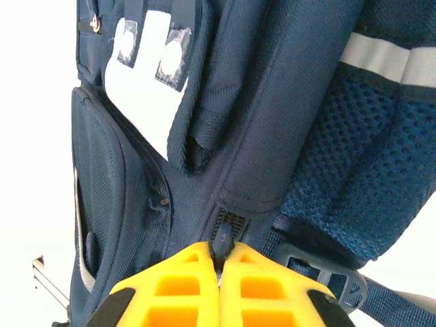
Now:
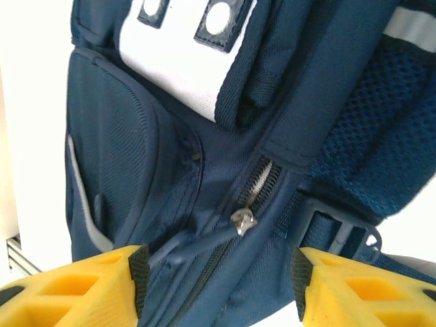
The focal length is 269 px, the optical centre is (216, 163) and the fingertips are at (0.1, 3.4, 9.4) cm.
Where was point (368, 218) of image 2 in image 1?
[350, 261]
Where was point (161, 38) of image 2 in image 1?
[133, 79]
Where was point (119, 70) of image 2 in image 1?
[102, 111]
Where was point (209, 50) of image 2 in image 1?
[165, 89]
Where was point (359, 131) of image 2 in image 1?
[331, 167]
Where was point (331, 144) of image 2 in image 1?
[303, 180]
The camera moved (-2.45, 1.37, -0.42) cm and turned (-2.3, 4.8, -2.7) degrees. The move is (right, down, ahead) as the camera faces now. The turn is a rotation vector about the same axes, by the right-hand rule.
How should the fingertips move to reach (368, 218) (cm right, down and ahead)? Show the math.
Match in image 1: (350, 261)
Lens distortion: small
With the camera's turn undone = (350, 261) rotated by (2.3, -4.8, 2.7) degrees = (317, 251)
Parallax in x = 317 − 368 = -51 px
Pixels from centre = 317 − 216 = 101 px
Depth = (focal length × move right − pixels from centre × move ahead) / parallax = (269 × (-2.45) − 101 × (-0.42)) / (-51) = (-659.05 − (-42.42)) / (-51) = -616.63 / (-51) = 12.1 cm
Right of the camera = (x − centre x) × depth / focal length = (368 − 216) × 12.1 / 269 = 6.8 cm
Down from the camera = (y − centre y) × depth / focal length = (218 − 163) × 12.1 / 269 = 2.5 cm
From the fingertips = (right, down, depth) − fingertips = (6.8, 2.5, 12.1) − (0.1, 3.4, 9.4) = (6.7, -0.9, 2.7) cm
Would closing now pinch that exact spot? no
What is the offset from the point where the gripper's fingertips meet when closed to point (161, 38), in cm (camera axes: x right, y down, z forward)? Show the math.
Match in image 1: (133, 79)
Lens distortion: small
With the camera's turn undone = (133, 79) rotated by (2.3, -4.8, 2.7) degrees = (111, 60)
Parallax in x = 111 − 161 = -50 px
Pixels from centre = 111 − 216 = -105 px
Depth = (focal length × move right − pixels from centre × move ahead) / parallax = (269 × (-2.45) − (-105) × (-0.42)) / (-50) = (-659.05 − 44.1) / (-50) = -703.15 / (-50) = 14.1 cm
Right of the camera = (x − centre x) × depth / focal length = (161 − 216) × 14.1 / 269 = -2.9 cm
Down from the camera = (y − centre y) × depth / focal length = (38 − 163) × 14.1 / 269 = -6.6 cm
From the fingertips = (right, down, depth) − fingertips = (-2.9, -6.6, 14.1) − (0.1, 3.4, 9.4) = (-3.0, -10.0, 4.7) cm
Would closing now pinch that exact spot? no
